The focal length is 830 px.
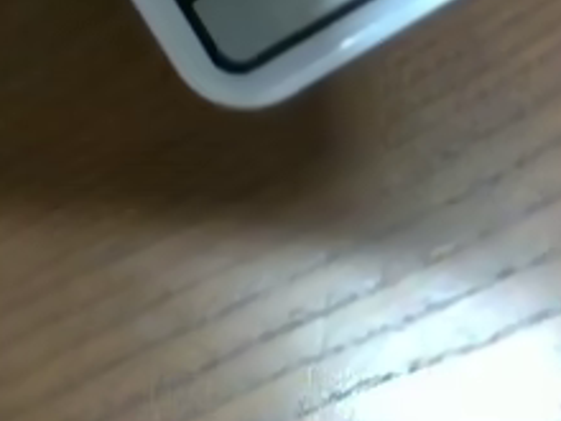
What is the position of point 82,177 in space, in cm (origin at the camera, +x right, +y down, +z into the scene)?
(-3.6, -0.6, 14.7)

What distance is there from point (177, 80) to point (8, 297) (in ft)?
0.167

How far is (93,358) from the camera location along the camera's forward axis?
0.154 metres

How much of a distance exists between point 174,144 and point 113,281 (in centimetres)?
2.8

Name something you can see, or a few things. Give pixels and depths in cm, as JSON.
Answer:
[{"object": "scale", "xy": [243, 70], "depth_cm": 12.9}]

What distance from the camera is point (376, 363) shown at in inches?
6.16

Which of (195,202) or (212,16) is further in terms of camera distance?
(195,202)

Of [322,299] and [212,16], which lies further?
[322,299]

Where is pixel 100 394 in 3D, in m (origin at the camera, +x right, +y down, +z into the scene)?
(-0.034, 0.035, 0.156)

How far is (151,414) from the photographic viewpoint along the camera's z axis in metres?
0.157

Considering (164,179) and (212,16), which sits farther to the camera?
(164,179)

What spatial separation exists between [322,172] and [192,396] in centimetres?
4.9

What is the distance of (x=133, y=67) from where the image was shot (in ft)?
0.470

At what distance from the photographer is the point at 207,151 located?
0.482 feet

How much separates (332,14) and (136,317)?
0.216ft

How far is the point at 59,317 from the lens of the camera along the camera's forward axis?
0.152 m

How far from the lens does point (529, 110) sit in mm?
148

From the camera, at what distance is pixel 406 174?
14.9cm
